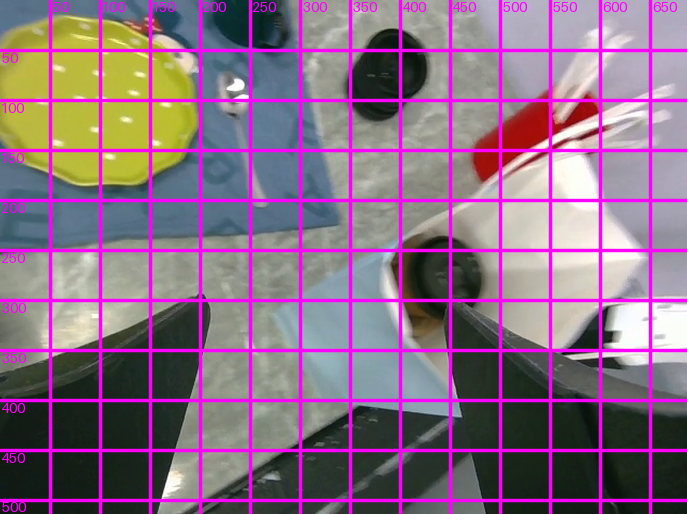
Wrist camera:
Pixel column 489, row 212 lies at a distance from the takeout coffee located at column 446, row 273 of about 76 millimetres.
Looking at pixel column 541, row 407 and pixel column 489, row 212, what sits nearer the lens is pixel column 541, row 407.
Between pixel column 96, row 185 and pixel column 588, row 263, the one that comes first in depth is pixel column 588, row 263.
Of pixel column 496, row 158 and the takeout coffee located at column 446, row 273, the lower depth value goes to the takeout coffee located at column 446, row 273.
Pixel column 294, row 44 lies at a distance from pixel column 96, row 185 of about 326 millimetres.
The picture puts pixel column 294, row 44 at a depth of 571 millimetres.
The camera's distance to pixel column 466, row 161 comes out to 652 millimetres.
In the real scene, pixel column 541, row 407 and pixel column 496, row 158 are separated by 597 millimetres, point to point.
